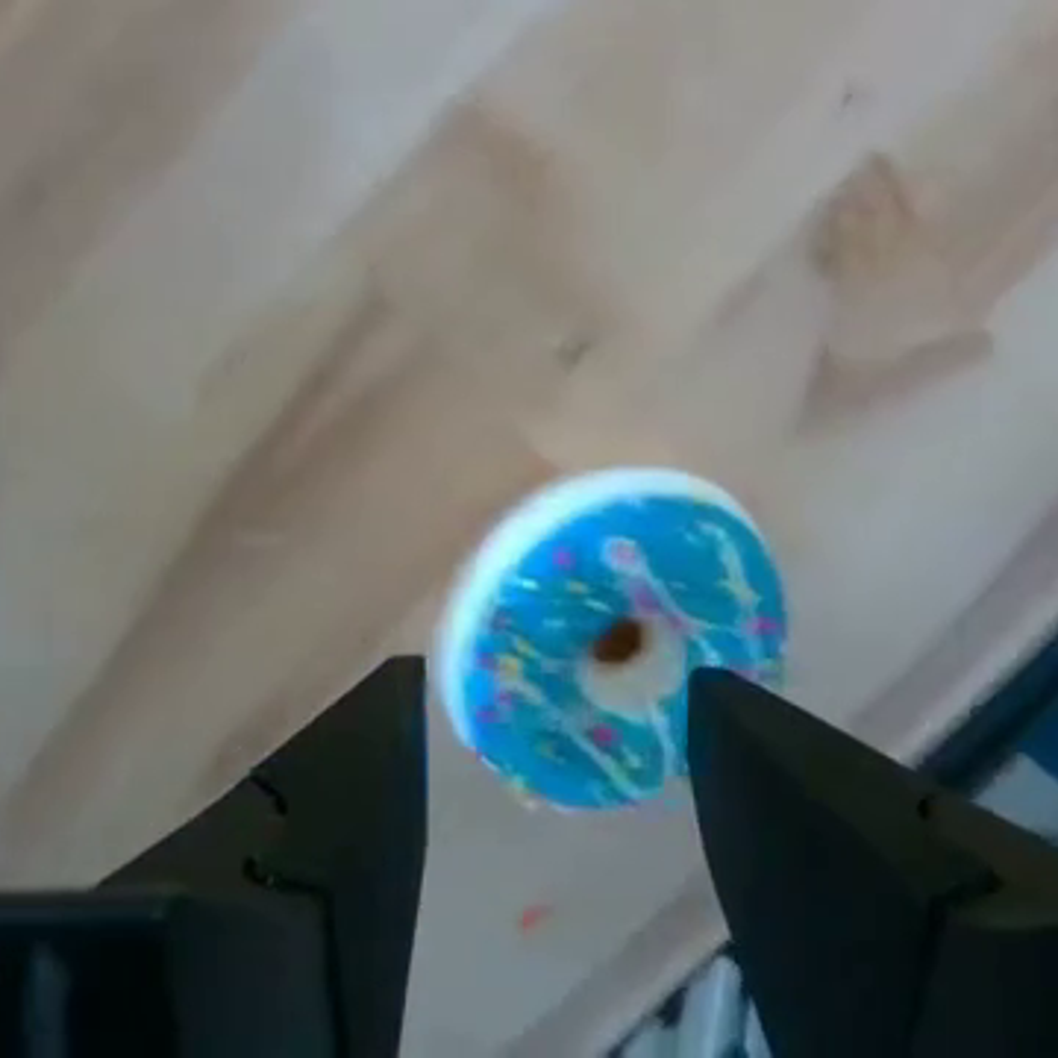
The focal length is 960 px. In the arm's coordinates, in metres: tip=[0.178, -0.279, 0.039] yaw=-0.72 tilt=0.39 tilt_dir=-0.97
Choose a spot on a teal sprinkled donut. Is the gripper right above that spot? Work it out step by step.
Teal sprinkled donut: pixel (609, 677)
Where the gripper would land: (518, 636)
Error right in the picture: about 0.012 m
Error up in the picture: about -0.008 m
Picture right, in the arm's axes = (cos(yaw), sin(yaw)) = (cos(-0.72), sin(-0.72)) = (0.752, -0.659)
Picture up, in the arm's axes = (-sin(yaw), cos(yaw)) = (0.659, 0.752)
Move = error right * picture right + error up * picture up = 0.012 * (0.752, -0.659) + (-0.008) * (0.659, 0.752) = (0.004, -0.014) m
Target = tip + move = (0.178, -0.279) + (0.004, -0.014) = (0.182, -0.293) m
Distance to move = sqrt(0.004^2 + (-0.014)^2) = 0.015 m
Lined up (within 0.02 m)? 0.015 < 0.02, so yes
